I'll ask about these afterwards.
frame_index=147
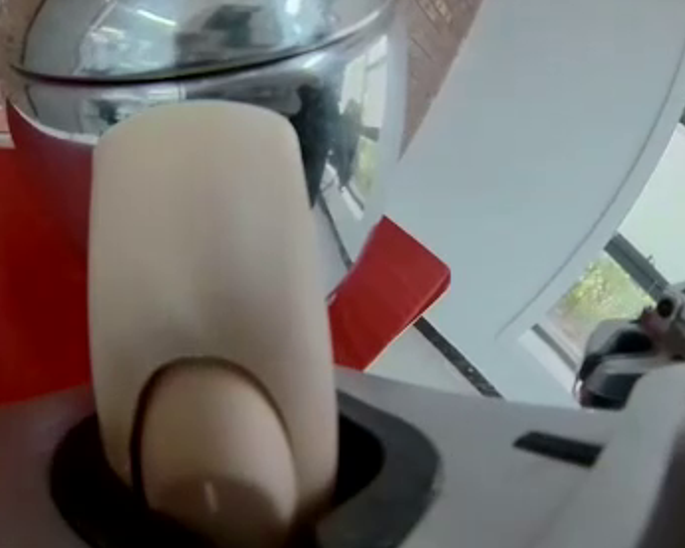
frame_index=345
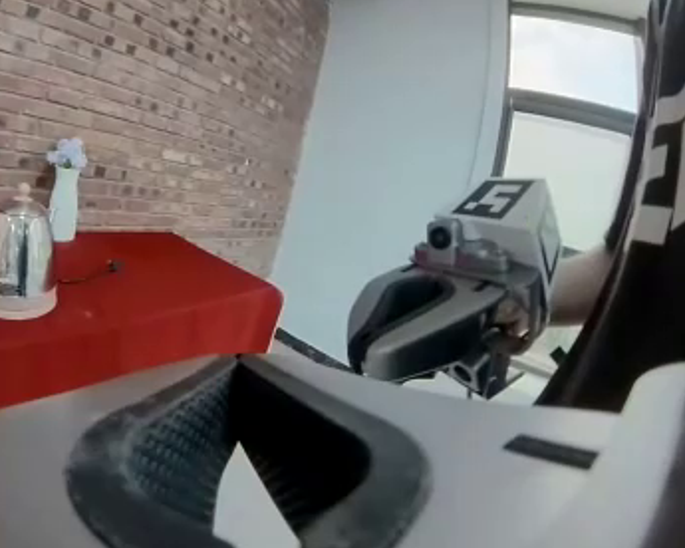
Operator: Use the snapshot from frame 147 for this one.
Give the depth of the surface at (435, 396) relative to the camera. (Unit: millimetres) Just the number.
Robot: 93
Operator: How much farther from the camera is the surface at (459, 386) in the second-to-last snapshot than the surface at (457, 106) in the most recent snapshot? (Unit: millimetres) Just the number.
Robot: 237
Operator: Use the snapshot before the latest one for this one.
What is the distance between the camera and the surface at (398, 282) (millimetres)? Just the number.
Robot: 653
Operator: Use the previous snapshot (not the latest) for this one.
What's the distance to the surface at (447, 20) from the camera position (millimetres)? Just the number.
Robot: 1132
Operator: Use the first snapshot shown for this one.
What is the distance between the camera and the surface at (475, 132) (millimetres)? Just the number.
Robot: 1533
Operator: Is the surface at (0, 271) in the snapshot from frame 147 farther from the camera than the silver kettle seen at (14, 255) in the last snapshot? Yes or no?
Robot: no
